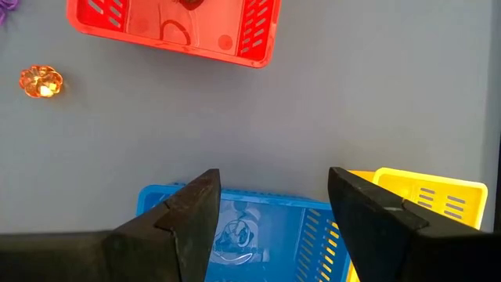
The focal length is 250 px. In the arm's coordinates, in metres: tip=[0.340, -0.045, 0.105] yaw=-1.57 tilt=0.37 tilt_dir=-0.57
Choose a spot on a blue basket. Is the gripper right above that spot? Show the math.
Blue basket: pixel (234, 227)
Spot straight below the gripper: (235, 154)
Offset right in the image: about -0.002 m
Offset up in the image: about -0.064 m
Image right, in the arm's axes = (cos(yaw), sin(yaw)) = (cos(-1.57), sin(-1.57)) = (0.001, -1.000)
Image up, in the arm's axes = (-sin(yaw), cos(yaw)) = (1.000, 0.001)
Move = offset right * image right + offset up * image up = -0.002 * (0.001, -1.000) + (-0.064) * (1.000, 0.001) = (-0.064, 0.002) m
Goal = tip + move = (0.340, -0.045) + (-0.064, 0.002) = (0.276, -0.043) m
Length of the move = sqrt((-0.064)^2 + 0.002^2) = 0.064 m
Lined up (within 0.02 m)? 0.064 >= 0.02, so no
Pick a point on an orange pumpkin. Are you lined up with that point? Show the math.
Orange pumpkin: pixel (39, 81)
Spot straight below the gripper: (235, 154)
Offset right in the image: about -0.137 m
Offset up in the image: about 0.054 m
Image right, in the arm's axes = (cos(yaw), sin(yaw)) = (cos(-1.57), sin(-1.57)) = (0.001, -1.000)
Image up, in the arm's axes = (-sin(yaw), cos(yaw)) = (1.000, 0.001)
Move = offset right * image right + offset up * image up = -0.137 * (0.001, -1.000) + 0.054 * (1.000, 0.001) = (0.054, 0.137) m
Goal = tip + move = (0.340, -0.045) + (0.054, 0.137) = (0.394, 0.092) m
Length of the move = sqrt(0.054^2 + 0.137^2) = 0.147 m
Lined up (within 0.02 m)? 0.147 >= 0.02, so no
